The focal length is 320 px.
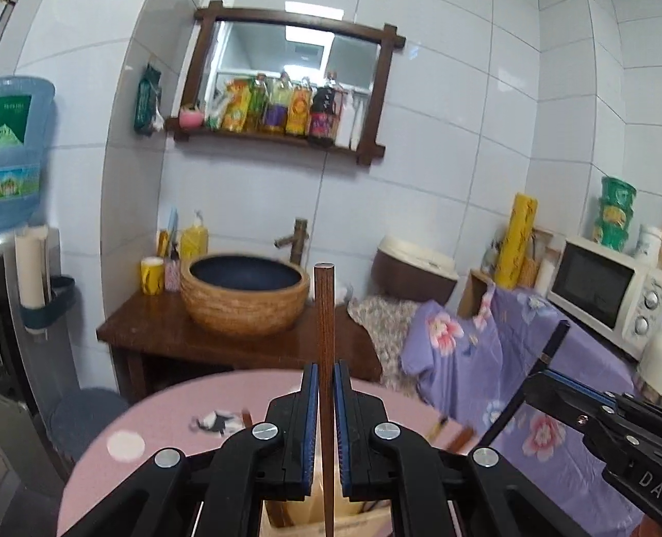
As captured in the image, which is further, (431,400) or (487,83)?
(487,83)

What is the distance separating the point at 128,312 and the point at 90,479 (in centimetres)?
59.4

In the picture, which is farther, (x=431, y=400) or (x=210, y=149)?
(x=210, y=149)

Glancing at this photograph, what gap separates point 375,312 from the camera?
1.049 m

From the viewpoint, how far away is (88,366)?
767 millimetres

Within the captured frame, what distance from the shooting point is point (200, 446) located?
0.438 meters

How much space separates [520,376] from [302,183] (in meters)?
0.994

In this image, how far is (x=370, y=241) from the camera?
1.196m

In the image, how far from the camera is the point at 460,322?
882 millimetres

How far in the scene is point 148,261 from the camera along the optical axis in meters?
0.942

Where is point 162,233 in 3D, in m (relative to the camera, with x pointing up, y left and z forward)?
(0.134, 0.605, 1.021)

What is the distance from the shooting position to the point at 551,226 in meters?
1.030

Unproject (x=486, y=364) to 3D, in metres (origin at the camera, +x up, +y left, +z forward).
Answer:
(-0.285, -0.478, 0.851)

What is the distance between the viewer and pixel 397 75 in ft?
3.335

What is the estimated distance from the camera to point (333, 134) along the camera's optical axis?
3.155ft

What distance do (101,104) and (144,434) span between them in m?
0.781

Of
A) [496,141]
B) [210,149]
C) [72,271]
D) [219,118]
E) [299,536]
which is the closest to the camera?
[299,536]

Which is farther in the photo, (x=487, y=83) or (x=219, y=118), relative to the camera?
(x=487, y=83)

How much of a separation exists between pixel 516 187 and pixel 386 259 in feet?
2.440

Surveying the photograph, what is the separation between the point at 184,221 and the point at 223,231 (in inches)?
6.26

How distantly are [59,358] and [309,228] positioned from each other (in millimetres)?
979

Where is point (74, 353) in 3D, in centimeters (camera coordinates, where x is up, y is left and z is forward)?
(-26.1, 83.4, 74.9)

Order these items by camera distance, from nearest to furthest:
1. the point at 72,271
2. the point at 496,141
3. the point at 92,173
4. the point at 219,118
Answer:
the point at 92,173
the point at 72,271
the point at 219,118
the point at 496,141
